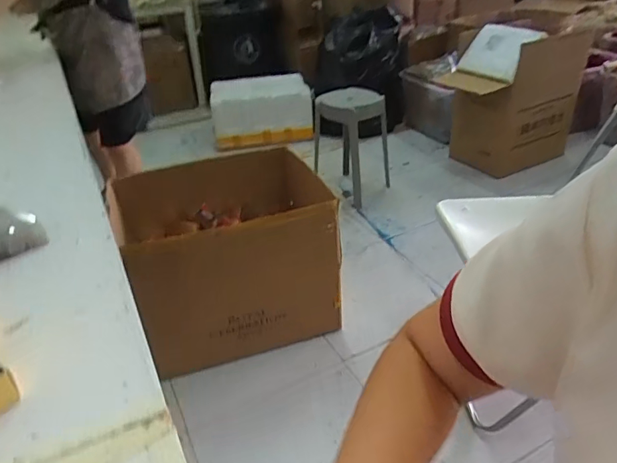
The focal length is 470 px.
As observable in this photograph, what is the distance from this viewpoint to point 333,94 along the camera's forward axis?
79.63 inches

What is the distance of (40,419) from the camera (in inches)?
14.43

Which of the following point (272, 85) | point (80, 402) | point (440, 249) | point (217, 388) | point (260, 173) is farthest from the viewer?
point (272, 85)

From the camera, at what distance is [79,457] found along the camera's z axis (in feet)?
1.098

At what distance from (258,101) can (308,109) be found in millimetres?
384

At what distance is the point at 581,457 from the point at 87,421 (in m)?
0.332

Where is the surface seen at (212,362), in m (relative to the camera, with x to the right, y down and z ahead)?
(-0.270, 0.368, 1.334)

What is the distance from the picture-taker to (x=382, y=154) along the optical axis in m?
2.250

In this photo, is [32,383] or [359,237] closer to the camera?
[32,383]

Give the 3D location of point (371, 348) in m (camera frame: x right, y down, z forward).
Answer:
(0.184, 0.341, 1.381)

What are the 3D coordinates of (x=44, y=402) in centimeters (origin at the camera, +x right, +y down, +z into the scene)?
(-21.3, 13.8, 38.1)

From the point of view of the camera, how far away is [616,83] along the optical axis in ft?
7.564

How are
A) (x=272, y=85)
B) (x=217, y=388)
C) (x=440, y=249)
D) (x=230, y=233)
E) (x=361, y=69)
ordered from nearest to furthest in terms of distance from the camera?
(x=230, y=233) < (x=217, y=388) < (x=440, y=249) < (x=361, y=69) < (x=272, y=85)

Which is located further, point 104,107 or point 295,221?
point 104,107

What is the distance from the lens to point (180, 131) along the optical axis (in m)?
2.602

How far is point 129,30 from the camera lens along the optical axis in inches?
66.57

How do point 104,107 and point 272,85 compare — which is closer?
point 104,107

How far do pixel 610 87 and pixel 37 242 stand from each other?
8.528 ft

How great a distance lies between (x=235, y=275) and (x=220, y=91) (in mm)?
1749

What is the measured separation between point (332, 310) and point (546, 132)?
146.7cm

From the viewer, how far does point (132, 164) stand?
6.688 feet

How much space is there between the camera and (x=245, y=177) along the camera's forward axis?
155.8 centimetres

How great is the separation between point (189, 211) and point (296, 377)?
67.3 cm
